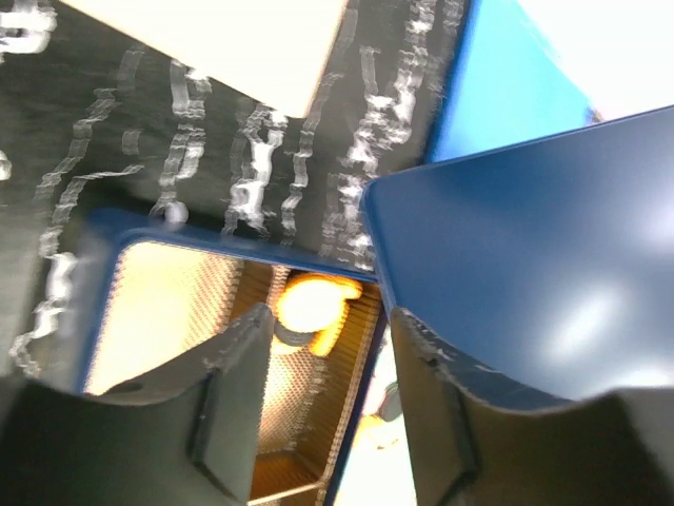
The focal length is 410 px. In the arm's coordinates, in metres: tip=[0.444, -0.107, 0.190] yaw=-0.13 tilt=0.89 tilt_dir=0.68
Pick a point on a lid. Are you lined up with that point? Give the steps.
Lid: pixel (530, 252)
Where the gripper would land if it went straight down: (218, 254)
Offset right in the picture ≈ 0.155 m
Offset up in the picture ≈ -0.003 m
Picture right, in the arm's axes = (cos(yaw), sin(yaw)) = (cos(-0.13), sin(-0.13)) = (0.992, -0.130)
Picture up, in the arm's axes = (-sin(yaw), cos(yaw)) = (0.130, 0.992)
Move = offset right × picture right + offset up × picture up = 0.155 × (0.992, -0.130) + (-0.003) × (0.130, 0.992) = (0.153, -0.023) m
New position = tip + move = (0.444, -0.107) + (0.153, -0.023) = (0.597, -0.130) m
Distance to move = √(0.153² + (-0.023)²) = 0.155 m
Lined up (within 0.02 m)? 0.155 ≥ 0.02, so no
